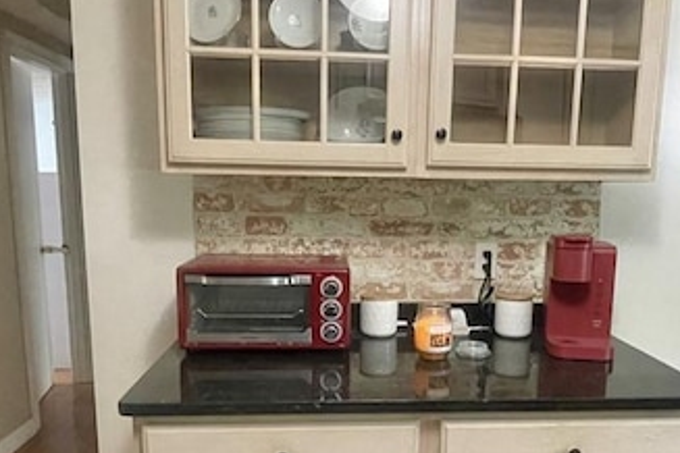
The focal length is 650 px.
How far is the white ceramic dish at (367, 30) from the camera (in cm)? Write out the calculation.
Endpoints: (348, 30), (388, 30)
True size ≈ 9.6 cm
Apparent size = 388 - 348 = 40 px
Distance = focal length × true size / apparent size = 650 × 9.6 / 40 = 156.0 cm
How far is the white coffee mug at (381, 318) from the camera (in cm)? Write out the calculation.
Endpoints: (358, 319), (399, 319)
True size ≈ 11.3 cm
Apparent size = 399 - 358 = 41 px
Distance = focal length × true size / apparent size = 650 × 11.3 / 41 = 179.1 cm
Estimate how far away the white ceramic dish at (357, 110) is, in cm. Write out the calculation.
Endpoints: (328, 114), (385, 114)
True size ≈ 14.2 cm
Apparent size = 385 - 328 = 57 px
Distance = focal length × true size / apparent size = 650 × 14.2 / 57 = 161.9 cm
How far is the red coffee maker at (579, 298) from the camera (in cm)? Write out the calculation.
Endpoints: (582, 234), (577, 361)
True size ≈ 32.5 cm
Apparent size = √((582 - 577)² + (361 - 234)²) = 127 px
Distance = focal length × true size / apparent size = 650 × 32.5 / 127 = 166.3 cm
